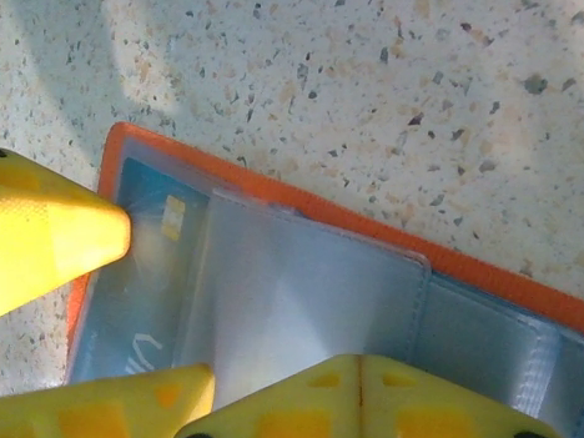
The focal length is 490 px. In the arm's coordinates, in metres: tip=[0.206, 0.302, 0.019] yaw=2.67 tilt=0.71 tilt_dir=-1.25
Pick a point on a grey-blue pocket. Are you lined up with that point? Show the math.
Grey-blue pocket: at (503, 346)
Going straight down, the gripper lands at: (384, 368)
Offset right in the image ≈ 0.025 m
Offset up in the image ≈ 0.008 m
Image right, in the arm's axes = (cos(yaw), sin(yaw)) = (cos(2.67), sin(2.67)) = (-0.891, 0.454)
Image up, in the arm's axes = (-sin(yaw), cos(yaw)) = (-0.454, -0.891)
Move = offset right × image right + offset up × image up = 0.025 × (-0.891, 0.454) + 0.008 × (-0.454, -0.891) = (-0.026, 0.004) m
New position = tip + move = (0.206, 0.302) + (-0.026, 0.004) = (0.180, 0.306) m
Distance to move = √((-0.026)² + 0.004²) = 0.026 m
Lined up (within 0.02 m)? 0.026 ≥ 0.02, so no
